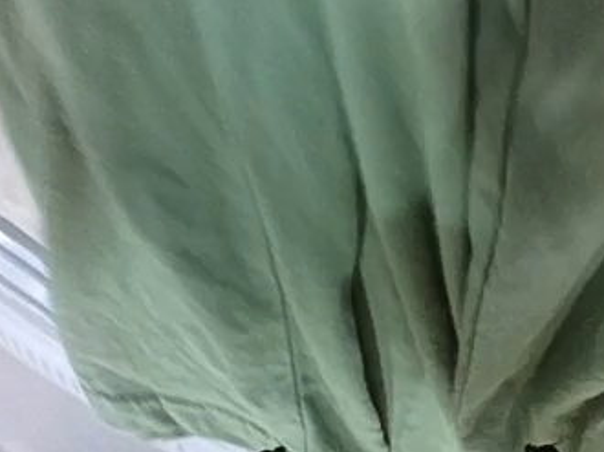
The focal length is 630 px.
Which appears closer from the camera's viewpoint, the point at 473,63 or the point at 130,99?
the point at 473,63

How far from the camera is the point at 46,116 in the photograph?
0.534 feet

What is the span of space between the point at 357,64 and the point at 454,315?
0.063 metres

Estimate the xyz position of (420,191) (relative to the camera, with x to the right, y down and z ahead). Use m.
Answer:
(0.024, -0.007, 0.125)

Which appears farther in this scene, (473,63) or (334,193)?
(334,193)

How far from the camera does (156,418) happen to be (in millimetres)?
248

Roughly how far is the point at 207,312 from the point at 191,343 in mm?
28

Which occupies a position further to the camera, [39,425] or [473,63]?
[39,425]

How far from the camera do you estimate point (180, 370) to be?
220 mm

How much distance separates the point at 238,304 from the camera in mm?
174

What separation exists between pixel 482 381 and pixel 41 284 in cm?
20.1

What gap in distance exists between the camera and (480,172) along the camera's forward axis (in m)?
0.116

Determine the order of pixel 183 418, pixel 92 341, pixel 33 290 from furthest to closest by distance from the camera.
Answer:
pixel 33 290
pixel 183 418
pixel 92 341

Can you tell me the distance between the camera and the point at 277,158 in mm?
136

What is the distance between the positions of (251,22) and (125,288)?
110mm

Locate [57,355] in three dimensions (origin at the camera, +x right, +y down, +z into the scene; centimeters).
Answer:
(-13.1, 7.0, 31.4)

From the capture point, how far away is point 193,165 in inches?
5.91

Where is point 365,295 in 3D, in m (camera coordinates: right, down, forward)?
(0.016, 0.018, 0.160)

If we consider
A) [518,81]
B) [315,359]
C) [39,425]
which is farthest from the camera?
[39,425]

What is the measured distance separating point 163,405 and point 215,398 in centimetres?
3.1

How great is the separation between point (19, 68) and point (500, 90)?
0.410 ft

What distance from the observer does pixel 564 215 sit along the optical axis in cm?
11.2

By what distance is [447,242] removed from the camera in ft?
0.419
